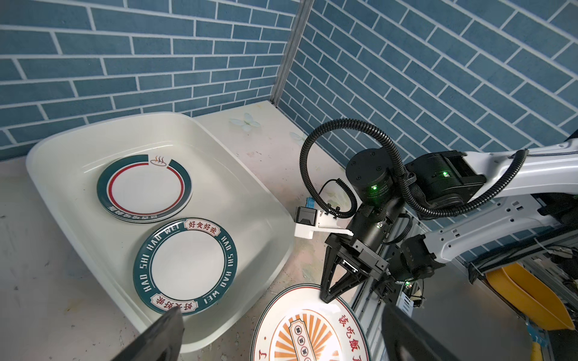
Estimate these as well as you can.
From the viewpoint, the point at (303, 329) is farther than the point at (150, 333) by approximately 227 millimetres.
From the viewpoint, the point at (362, 141) is farther than the point at (195, 202) by approximately 303 millimetres.
From the viewpoint, the point at (217, 86) is farther than the point at (426, 192) by approximately 410 millimetres.
The point at (293, 319) lies at roughly 303 millimetres from the camera.
